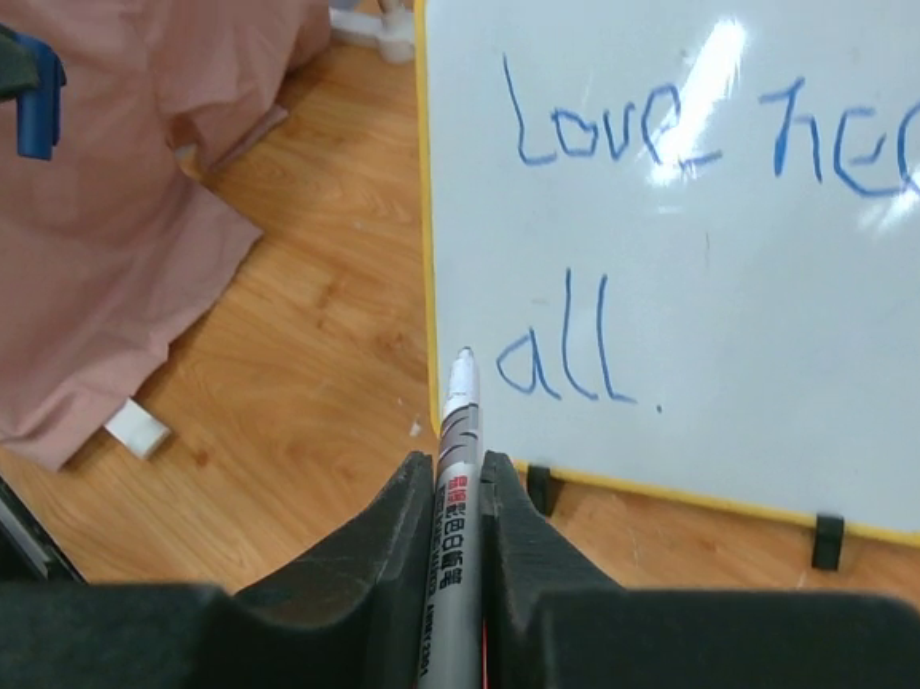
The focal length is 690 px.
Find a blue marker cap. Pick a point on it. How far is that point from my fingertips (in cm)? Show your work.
Where the fingertips would meet: at (460, 469), depth ≈ 14.9 cm
Blue marker cap: at (40, 102), depth ≈ 24.1 cm
Ahead = object depth - fingertip depth = 24.1 - 14.9 = 9.2 cm
Right of the fingertips ≈ -15.3 cm
Down from the fingertips ≈ -11.8 cm
Total distance = √(ahead² + right² + down²) = √(9.2² + (-15.3)² + (-11.8)²) = 21.4 cm
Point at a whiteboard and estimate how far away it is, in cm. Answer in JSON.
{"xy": [796, 214], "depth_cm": 31.1}
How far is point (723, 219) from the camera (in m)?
0.33
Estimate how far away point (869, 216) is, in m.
0.30
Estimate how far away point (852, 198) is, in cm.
30.0
